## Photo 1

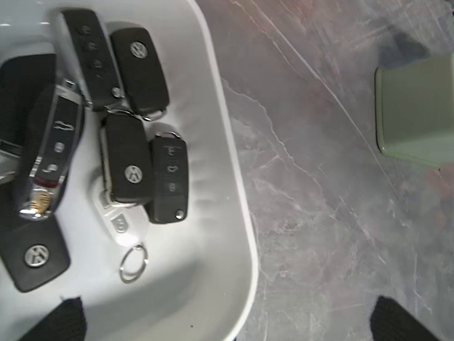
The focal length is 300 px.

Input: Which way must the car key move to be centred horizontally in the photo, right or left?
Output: Right
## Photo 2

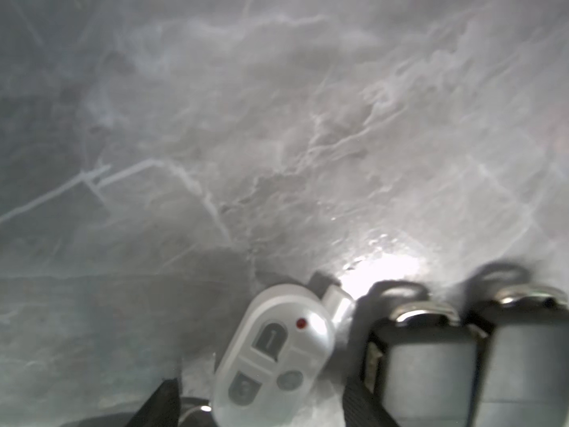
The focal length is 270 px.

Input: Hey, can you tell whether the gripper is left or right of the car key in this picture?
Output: Left
